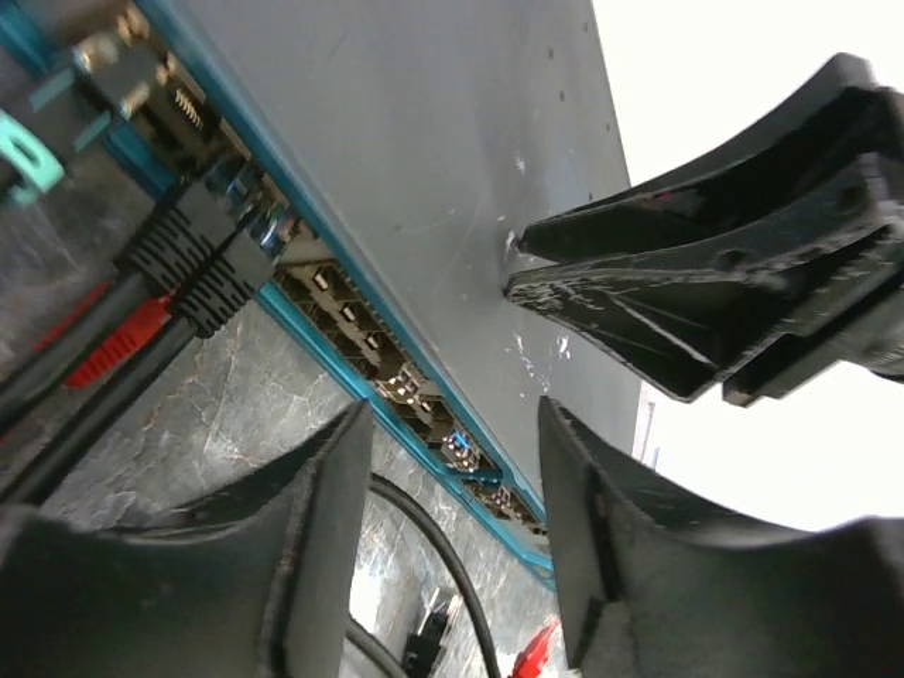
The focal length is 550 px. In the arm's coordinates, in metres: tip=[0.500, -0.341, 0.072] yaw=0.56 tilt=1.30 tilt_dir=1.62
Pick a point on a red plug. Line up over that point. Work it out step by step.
Red plug: pixel (534, 657)
Where the gripper would land: (297, 409)
Offset right in the picture ≈ 0.114 m
Offset up in the picture ≈ -0.113 m
Picture right, in the arm's axes = (cos(yaw), sin(yaw)) = (cos(0.56), sin(0.56)) = (0.847, 0.531)
Picture up, in the arm's axes = (-sin(yaw), cos(yaw)) = (-0.531, 0.847)
Move = offset right × picture right + offset up × picture up = 0.114 × (0.847, 0.531) + (-0.113) × (-0.531, 0.847) = (0.157, -0.035) m
Target = tip + move = (0.500, -0.341) + (0.157, -0.035) = (0.657, -0.376) m
Distance to move = √(0.157² + (-0.035)²) = 0.161 m
Already lined up (within 0.02 m)? 0.161 ≥ 0.02, so no
